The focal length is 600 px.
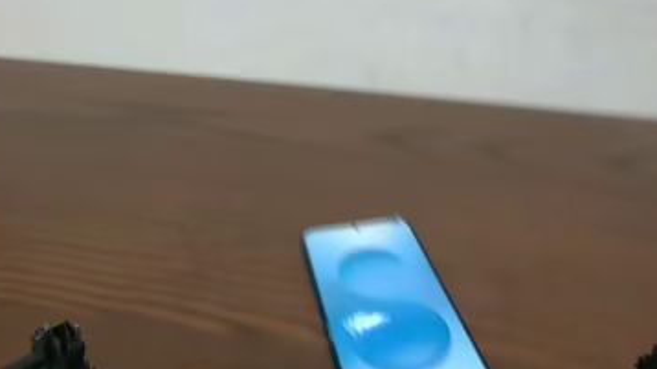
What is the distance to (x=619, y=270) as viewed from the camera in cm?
38.0

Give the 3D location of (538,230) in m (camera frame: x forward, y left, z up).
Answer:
(0.416, -0.150, -0.032)

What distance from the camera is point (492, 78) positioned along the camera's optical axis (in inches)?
23.27

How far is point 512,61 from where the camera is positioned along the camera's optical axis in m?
0.579

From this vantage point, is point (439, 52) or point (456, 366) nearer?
point (456, 366)

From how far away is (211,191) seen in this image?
1.484 feet

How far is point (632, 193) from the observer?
460 mm

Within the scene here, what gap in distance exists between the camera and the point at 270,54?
616mm

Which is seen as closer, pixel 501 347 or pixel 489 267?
pixel 501 347

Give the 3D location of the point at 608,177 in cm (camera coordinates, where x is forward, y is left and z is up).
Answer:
(48.1, -23.3, 0.6)

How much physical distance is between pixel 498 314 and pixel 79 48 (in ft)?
1.726

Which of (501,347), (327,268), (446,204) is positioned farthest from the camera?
(446,204)

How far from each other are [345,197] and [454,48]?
0.743 feet

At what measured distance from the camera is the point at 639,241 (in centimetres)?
40.8

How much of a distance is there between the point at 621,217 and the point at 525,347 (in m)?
0.168

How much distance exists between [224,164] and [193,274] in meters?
0.136

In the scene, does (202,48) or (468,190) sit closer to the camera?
(468,190)

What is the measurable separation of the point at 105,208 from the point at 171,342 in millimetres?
146

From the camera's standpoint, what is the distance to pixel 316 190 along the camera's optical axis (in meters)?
0.457

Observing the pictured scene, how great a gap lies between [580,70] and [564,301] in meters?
0.305

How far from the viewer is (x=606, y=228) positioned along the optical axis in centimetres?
42.0

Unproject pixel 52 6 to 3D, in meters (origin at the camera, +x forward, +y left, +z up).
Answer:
(0.630, 0.286, 0.186)

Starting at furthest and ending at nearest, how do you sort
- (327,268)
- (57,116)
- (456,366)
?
(57,116) > (327,268) > (456,366)
